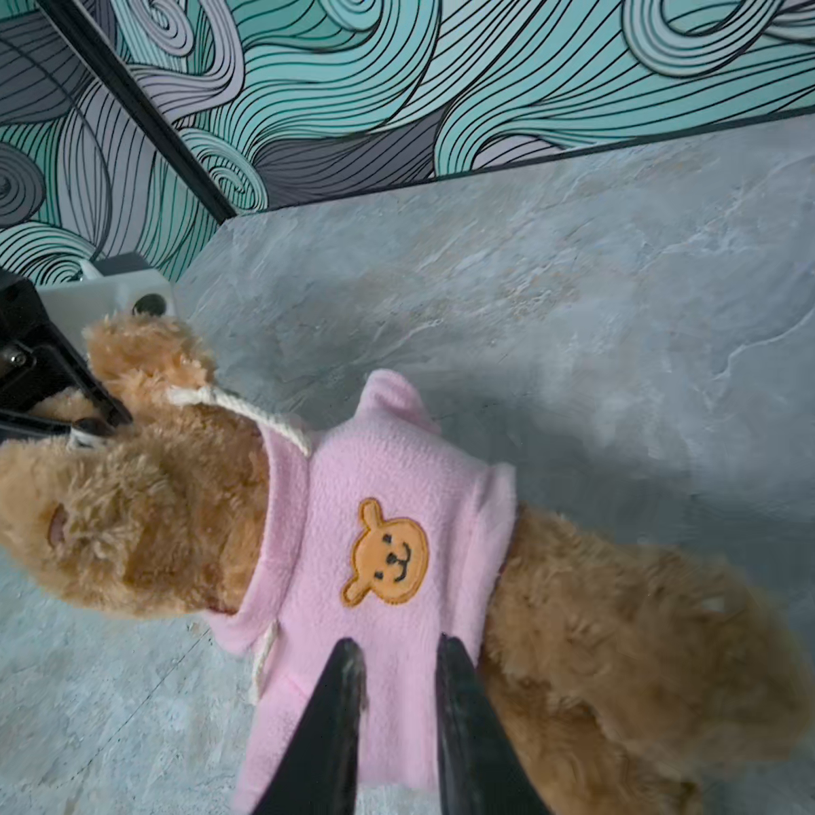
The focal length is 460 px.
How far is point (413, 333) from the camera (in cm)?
41.0
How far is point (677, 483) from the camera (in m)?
0.24
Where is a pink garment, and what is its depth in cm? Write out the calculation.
Pixel: (383, 460)
Edge pixels: (254, 574), (480, 639)
Size in the image = sqrt((480 - 254)^2 + (639 - 574)^2) = 235 px
Physical size ≈ 8.7 cm
Depth = focal length * physical size / size in the image = 460 * 8.7 / 235 = 17.0 cm
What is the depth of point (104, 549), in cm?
16.0
